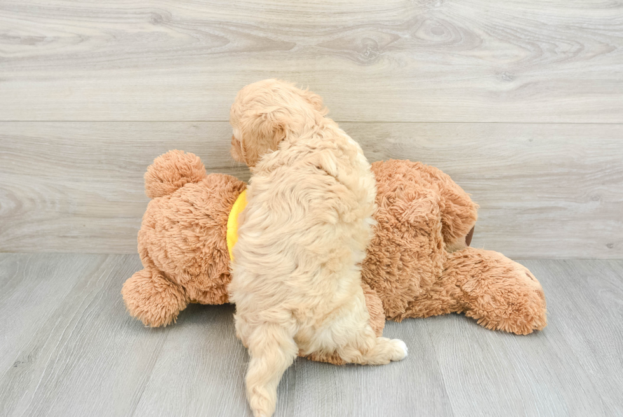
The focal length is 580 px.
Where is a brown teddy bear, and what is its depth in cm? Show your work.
Pixel: (391, 261)
Endpoints: (140, 233), (531, 274)
Span in pixels = sqrt((531 - 140)^2 + (274 - 233)^2) = 393 px
Real span ≈ 42.0 cm
Depth = focal length * real span / span in pixels = 580 * 42.0 / 393 = 62.0 cm
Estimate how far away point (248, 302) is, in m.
0.533
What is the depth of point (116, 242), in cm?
76.7
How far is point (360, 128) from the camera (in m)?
0.685
